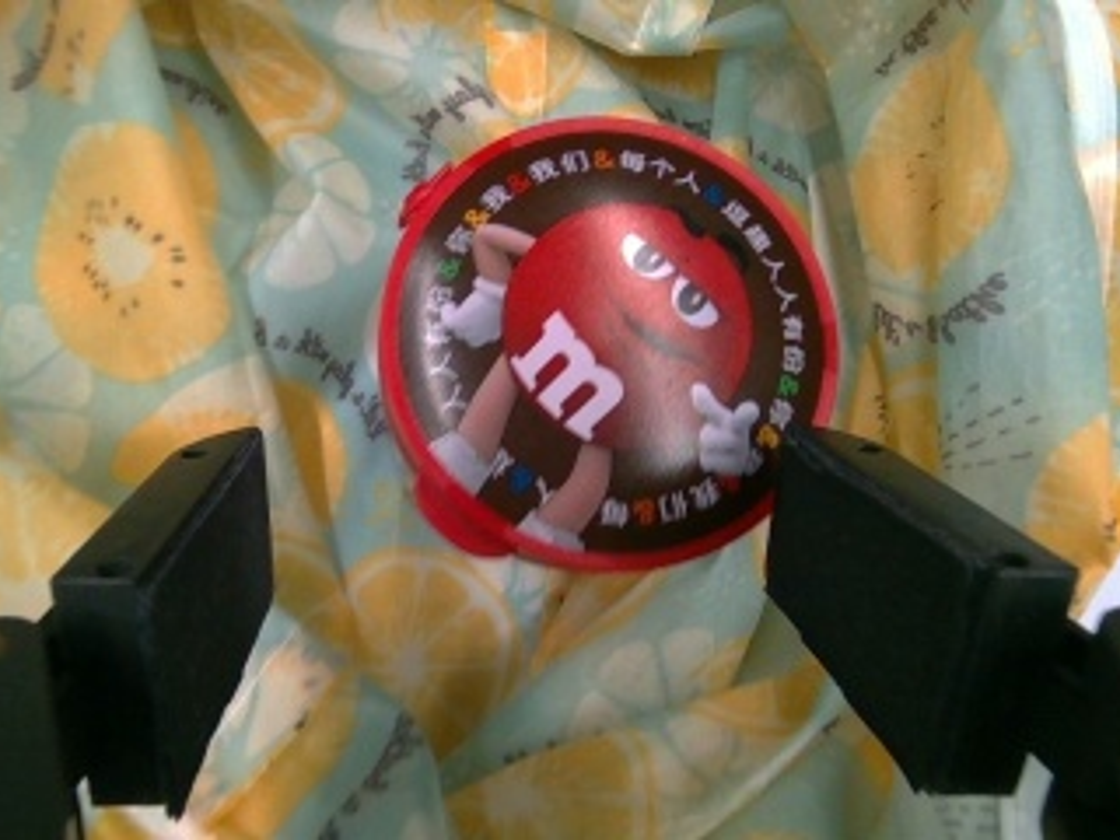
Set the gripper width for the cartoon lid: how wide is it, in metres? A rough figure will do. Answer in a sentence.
The estimated width of the cartoon lid is 0.06 meters.

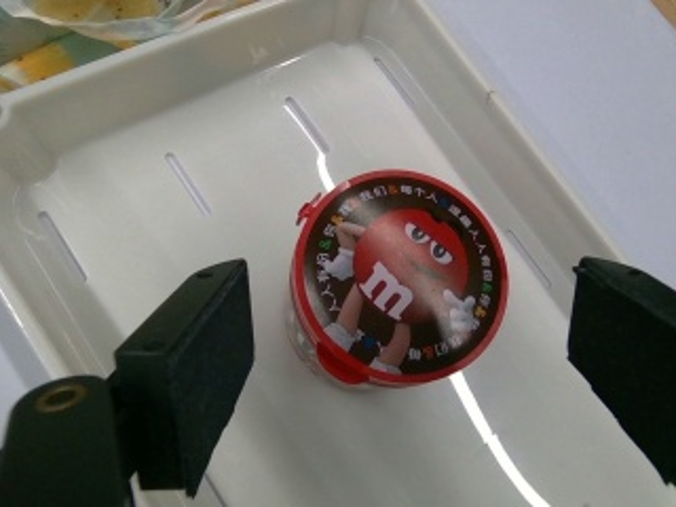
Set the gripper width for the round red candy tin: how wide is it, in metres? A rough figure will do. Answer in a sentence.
The estimated width of the round red candy tin is 0.06 meters.

